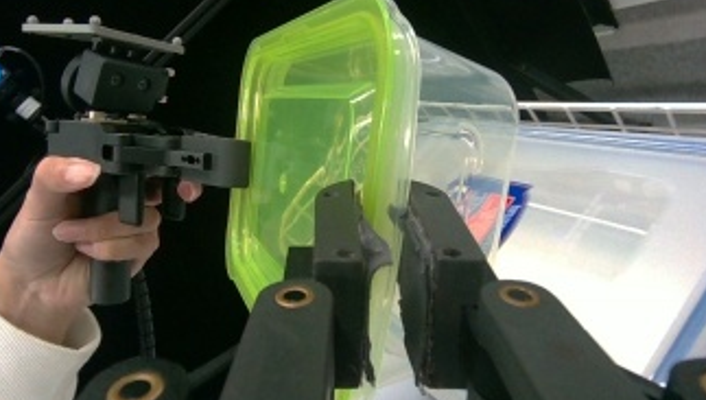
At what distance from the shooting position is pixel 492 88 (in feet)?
0.535

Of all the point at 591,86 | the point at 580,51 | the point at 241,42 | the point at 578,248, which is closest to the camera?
the point at 578,248

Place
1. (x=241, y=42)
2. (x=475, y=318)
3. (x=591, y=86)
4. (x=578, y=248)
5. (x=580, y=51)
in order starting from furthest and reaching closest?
(x=591, y=86)
(x=580, y=51)
(x=241, y=42)
(x=578, y=248)
(x=475, y=318)

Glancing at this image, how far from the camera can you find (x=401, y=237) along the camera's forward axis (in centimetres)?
9.6

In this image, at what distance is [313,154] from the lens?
201mm

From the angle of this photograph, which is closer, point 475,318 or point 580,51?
point 475,318

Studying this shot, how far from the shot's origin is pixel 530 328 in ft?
0.207

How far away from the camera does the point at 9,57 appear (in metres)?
0.912

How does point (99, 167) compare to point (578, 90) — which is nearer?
point (99, 167)

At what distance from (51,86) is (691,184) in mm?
1117

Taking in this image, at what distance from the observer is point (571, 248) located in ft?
0.571

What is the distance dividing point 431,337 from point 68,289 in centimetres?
30.2

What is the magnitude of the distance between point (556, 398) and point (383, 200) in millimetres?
53

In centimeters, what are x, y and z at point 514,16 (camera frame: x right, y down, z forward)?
(46.3, -52.8, 136.7)

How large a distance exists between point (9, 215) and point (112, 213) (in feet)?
2.852

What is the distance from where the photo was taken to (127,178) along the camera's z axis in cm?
25.1

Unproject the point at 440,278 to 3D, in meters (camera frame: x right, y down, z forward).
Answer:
(0.014, 0.013, 0.076)

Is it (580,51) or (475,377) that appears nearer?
(475,377)

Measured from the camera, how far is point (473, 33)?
57.46 inches

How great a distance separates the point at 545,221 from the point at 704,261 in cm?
5.4

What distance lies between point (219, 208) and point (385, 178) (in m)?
1.131

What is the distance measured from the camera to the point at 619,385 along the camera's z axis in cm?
5.4

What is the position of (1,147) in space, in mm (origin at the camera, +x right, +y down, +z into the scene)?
(-720, -107, 941)
